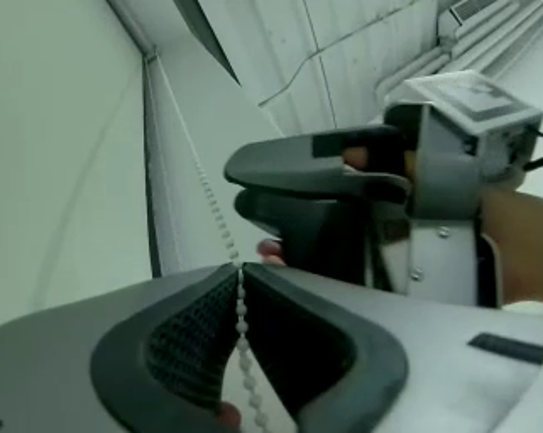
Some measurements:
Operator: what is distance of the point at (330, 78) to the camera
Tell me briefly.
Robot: It's 1.719 m away.
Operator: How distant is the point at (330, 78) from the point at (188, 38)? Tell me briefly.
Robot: Roughly 1.271 m.
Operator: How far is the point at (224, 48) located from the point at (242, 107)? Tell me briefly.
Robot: Looks like 0.865 m.
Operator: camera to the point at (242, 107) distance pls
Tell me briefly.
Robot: 0.447 m or so.
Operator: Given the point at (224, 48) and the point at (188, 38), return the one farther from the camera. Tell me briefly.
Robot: The point at (224, 48) is further.
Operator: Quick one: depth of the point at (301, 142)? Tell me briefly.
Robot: About 0.145 m.
